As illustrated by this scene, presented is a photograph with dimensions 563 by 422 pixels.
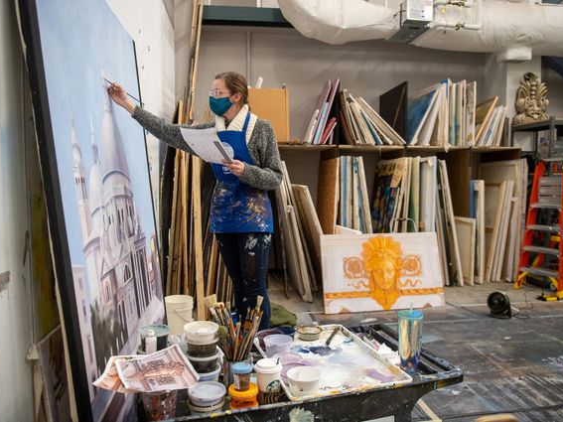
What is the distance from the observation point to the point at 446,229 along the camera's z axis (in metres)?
3.81

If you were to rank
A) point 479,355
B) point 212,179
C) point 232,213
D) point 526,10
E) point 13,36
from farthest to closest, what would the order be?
point 526,10
point 212,179
point 479,355
point 232,213
point 13,36

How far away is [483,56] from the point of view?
4402 millimetres

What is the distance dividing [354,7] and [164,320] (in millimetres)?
2752

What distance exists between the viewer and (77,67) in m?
1.21

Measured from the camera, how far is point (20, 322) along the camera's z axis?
1.00 m

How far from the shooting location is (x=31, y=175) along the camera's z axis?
104 centimetres

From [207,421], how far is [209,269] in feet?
6.03

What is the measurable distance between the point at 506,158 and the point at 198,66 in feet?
9.87

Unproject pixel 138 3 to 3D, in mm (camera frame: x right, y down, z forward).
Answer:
(-732, -1063, 2234)

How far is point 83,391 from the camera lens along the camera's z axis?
1.04 metres

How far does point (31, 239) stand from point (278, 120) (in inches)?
100

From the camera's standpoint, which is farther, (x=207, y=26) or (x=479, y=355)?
(x=207, y=26)

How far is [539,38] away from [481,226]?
1682 mm

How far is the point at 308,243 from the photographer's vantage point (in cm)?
356

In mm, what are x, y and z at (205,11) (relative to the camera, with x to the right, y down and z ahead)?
(-635, -1658, 3620)

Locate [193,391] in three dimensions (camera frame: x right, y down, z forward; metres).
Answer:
(-0.23, 0.47, 1.12)

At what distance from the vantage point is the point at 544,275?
354 cm

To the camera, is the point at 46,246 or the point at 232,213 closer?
the point at 46,246

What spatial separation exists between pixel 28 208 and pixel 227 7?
3119mm

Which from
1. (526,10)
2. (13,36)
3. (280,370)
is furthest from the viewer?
(526,10)

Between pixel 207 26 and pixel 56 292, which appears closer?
pixel 56 292

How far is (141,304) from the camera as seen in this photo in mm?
1666
